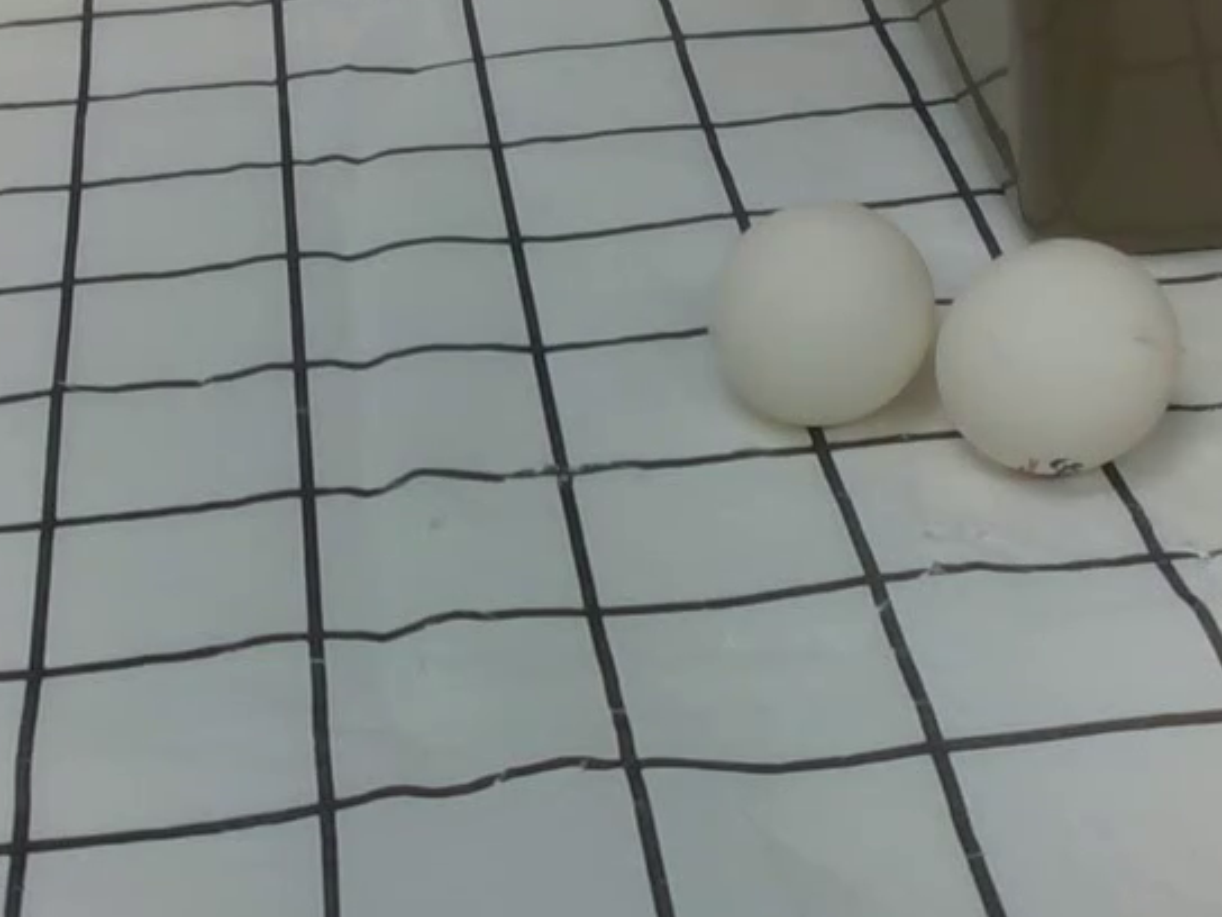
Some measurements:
**Question:** Quick check: width of the plain ball @ (825, 315)? Tell me briefly.
**Answer:** Somewhere near 4.0 cm.

**Question:** Camera-to-plain ball @ (825, 315) range? Tell me briefly.
**Answer:** About 36.1 cm from the camera.

